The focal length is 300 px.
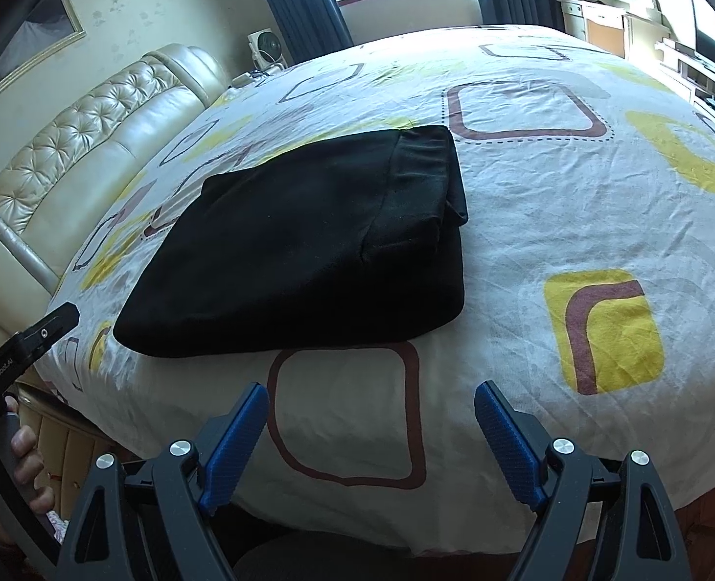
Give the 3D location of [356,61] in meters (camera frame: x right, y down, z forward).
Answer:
(-0.014, -0.710, 0.733)

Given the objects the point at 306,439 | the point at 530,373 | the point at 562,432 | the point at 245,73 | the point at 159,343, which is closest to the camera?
the point at 562,432

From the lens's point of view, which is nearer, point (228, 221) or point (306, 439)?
point (306, 439)

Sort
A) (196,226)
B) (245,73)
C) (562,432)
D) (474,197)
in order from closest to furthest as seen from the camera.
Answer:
(562,432), (474,197), (196,226), (245,73)

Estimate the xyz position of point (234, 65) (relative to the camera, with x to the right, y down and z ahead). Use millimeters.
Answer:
(-994, -1794, 1742)

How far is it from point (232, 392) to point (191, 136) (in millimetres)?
1088

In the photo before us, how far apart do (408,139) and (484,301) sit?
0.13 meters

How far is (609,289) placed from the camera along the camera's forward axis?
134 mm

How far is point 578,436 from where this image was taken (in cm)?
10.4

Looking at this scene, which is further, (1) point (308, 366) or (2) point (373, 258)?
(1) point (308, 366)

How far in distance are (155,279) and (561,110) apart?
0.48 m

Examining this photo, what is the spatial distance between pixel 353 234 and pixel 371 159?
0.08 m

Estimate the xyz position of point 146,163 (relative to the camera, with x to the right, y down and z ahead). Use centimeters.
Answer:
(-88.1, -53.8, 94.0)

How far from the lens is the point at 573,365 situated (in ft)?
0.39

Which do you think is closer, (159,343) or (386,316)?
(386,316)

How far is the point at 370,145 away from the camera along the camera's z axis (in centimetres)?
21.5

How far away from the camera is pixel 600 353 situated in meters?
0.12

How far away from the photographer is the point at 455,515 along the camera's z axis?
5.43 inches

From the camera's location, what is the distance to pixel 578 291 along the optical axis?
0.466 feet

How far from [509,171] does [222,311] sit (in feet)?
0.80

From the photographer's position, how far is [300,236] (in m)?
0.17

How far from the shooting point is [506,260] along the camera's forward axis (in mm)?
173

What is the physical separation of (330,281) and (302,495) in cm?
15.6
